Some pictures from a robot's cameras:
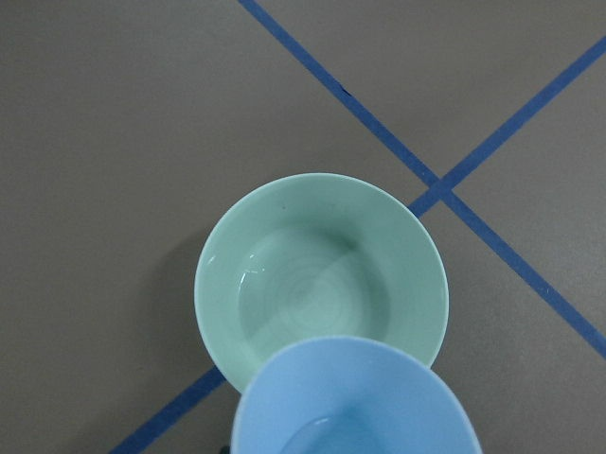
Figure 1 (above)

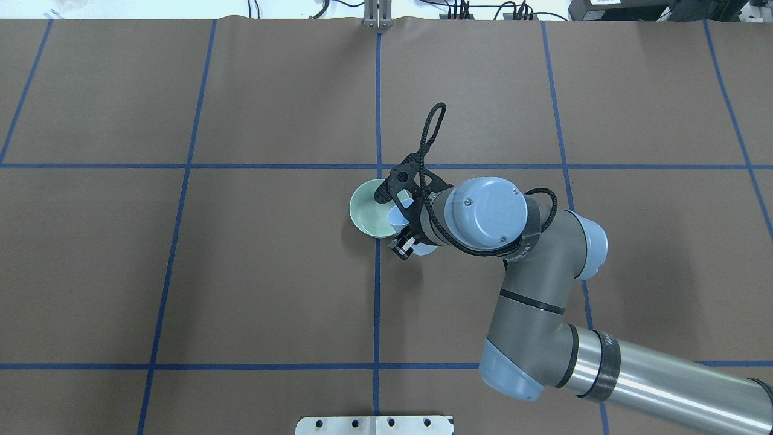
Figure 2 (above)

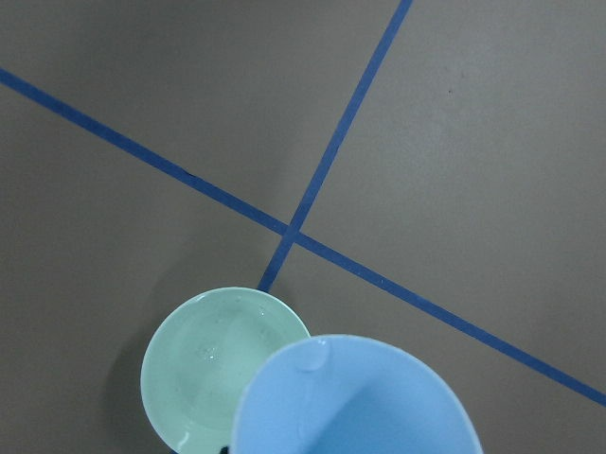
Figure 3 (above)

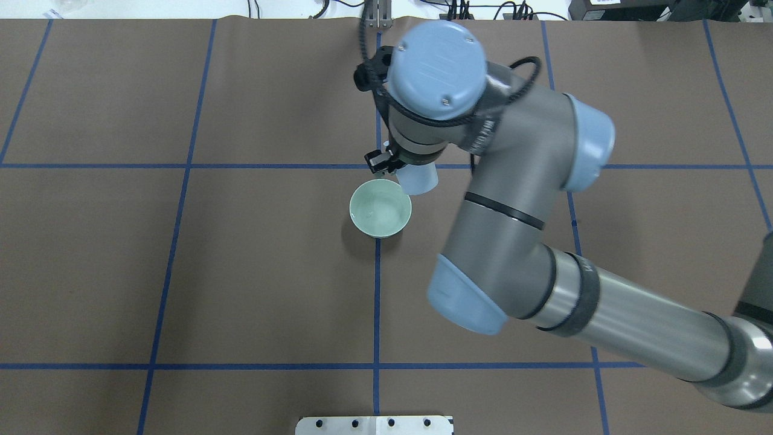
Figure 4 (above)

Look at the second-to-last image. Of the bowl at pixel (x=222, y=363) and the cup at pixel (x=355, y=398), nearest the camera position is the cup.
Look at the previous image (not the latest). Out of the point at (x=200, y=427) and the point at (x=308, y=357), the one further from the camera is the point at (x=200, y=427).
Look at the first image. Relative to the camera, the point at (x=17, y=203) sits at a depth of 25.9 cm.
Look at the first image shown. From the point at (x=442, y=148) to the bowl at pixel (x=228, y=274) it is 16.5 cm.
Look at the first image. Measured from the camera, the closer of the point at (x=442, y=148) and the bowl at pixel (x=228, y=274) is the bowl at pixel (x=228, y=274).
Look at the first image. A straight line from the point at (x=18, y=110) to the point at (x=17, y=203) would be 6.8 cm long.
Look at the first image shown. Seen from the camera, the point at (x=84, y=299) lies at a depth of 24.2 cm.
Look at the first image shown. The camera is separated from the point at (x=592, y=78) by 32.1 cm.
